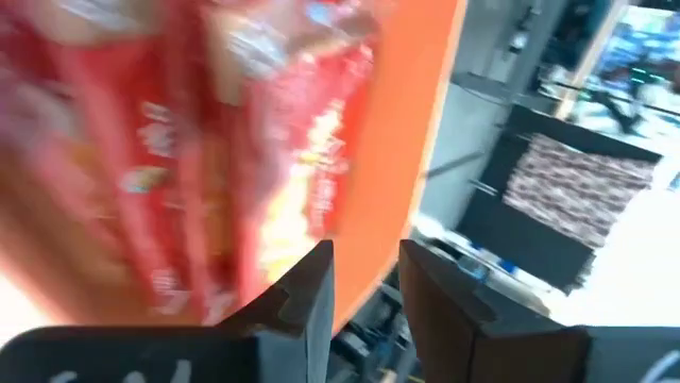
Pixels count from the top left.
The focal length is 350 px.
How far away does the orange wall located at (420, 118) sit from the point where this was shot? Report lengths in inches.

7.7 in

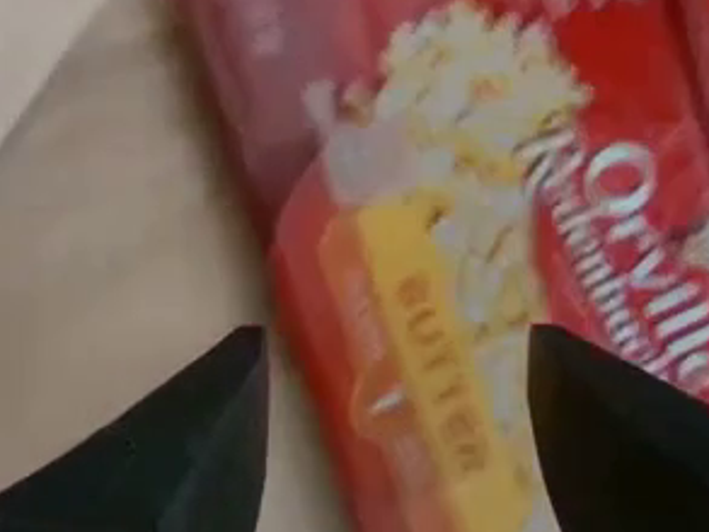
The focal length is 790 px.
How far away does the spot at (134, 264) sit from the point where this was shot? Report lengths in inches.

4.6 in

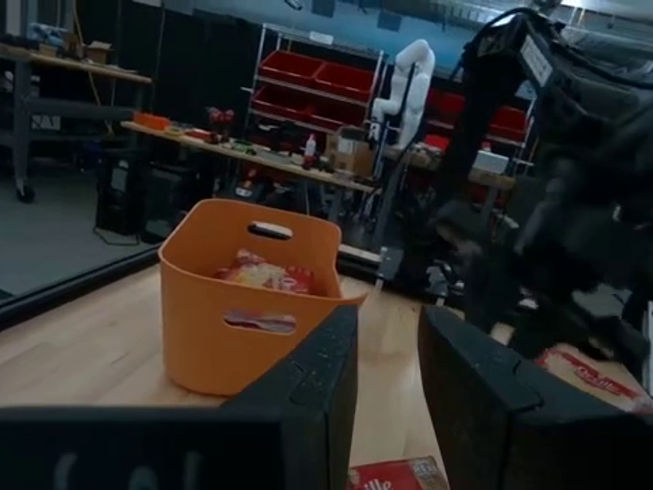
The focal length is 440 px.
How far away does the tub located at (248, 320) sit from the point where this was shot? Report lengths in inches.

14.7 in

